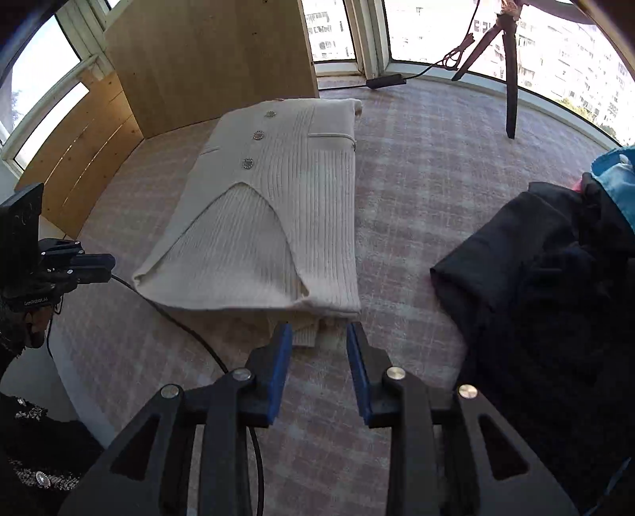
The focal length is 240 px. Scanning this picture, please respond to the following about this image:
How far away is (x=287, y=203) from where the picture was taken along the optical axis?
20.3 cm

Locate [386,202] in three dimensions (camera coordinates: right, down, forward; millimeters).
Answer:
(68, -61, 227)

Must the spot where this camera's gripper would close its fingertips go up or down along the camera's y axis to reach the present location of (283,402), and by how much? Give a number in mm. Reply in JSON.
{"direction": "down", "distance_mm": 70}

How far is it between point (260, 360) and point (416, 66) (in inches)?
20.64

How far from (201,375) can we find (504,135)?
1.562ft

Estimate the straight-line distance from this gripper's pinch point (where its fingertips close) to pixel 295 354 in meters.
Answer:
0.066

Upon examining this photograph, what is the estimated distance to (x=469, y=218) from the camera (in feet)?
0.654

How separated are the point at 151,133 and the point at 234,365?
0.651 metres

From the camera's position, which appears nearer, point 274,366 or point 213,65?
point 274,366

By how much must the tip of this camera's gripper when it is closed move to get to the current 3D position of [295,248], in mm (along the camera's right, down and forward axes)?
(-17, -49, 56)

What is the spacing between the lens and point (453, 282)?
0.167m

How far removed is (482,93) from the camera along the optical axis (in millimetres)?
290

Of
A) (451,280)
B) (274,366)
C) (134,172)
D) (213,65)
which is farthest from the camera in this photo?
(134,172)

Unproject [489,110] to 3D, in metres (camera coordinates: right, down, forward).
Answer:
(0.283, -0.252, 0.266)

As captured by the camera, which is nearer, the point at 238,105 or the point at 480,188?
the point at 480,188

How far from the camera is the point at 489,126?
25.0cm

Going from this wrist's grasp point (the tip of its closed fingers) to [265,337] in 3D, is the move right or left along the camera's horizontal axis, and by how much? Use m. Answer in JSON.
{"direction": "left", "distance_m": 0.044}

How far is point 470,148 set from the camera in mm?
238

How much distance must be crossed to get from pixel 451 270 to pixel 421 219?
6.3cm

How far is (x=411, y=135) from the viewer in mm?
266

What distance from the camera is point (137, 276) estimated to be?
203 mm

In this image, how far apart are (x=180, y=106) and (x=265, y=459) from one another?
61.8 cm

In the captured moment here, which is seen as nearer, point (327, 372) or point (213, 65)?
point (327, 372)

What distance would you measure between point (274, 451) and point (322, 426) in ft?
0.149

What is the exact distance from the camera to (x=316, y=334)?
18.3 centimetres

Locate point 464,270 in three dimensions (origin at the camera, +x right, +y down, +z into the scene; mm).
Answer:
(113, 5, 163)

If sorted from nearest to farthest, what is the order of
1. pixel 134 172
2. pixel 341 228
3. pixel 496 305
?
pixel 496 305 → pixel 341 228 → pixel 134 172
